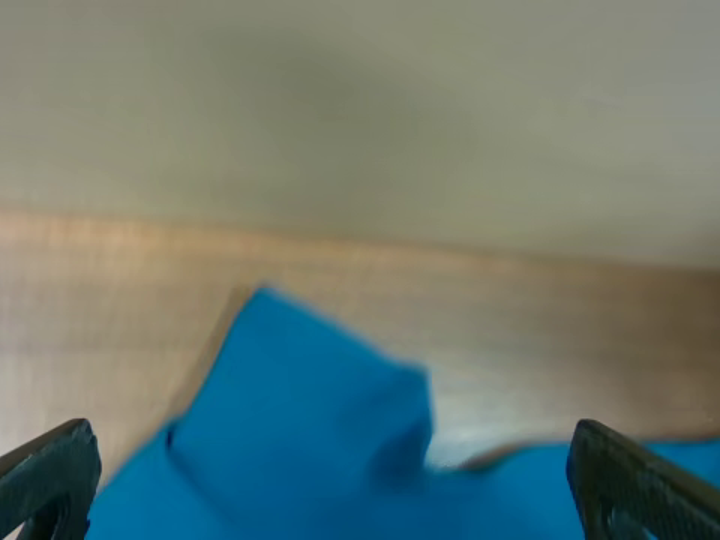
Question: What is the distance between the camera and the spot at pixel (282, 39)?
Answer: ~21.9 cm

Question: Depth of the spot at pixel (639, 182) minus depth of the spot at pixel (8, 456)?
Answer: ~33.7 cm

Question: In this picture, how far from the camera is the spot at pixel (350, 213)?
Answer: ~38.5 cm

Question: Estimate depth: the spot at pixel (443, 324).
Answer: ~44.4 cm

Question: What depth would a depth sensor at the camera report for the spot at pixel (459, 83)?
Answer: ~26.5 cm

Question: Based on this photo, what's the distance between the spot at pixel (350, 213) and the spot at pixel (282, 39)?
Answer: ~17.9 cm

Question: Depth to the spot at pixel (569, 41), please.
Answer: ~25.2 cm

